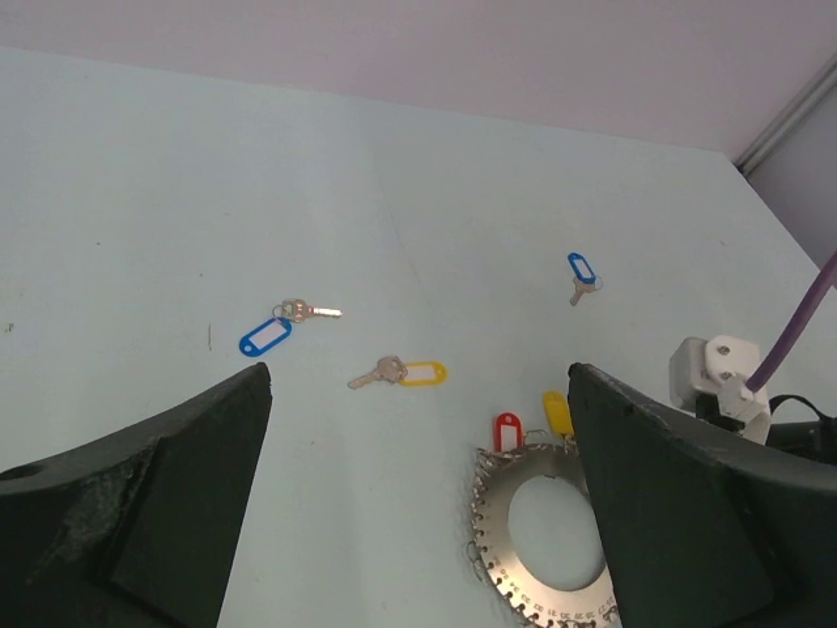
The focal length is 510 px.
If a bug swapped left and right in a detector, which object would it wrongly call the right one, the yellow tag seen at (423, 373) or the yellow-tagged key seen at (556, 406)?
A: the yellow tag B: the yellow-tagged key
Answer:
A
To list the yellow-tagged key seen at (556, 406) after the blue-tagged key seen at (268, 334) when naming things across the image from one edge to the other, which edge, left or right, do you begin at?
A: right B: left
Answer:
B
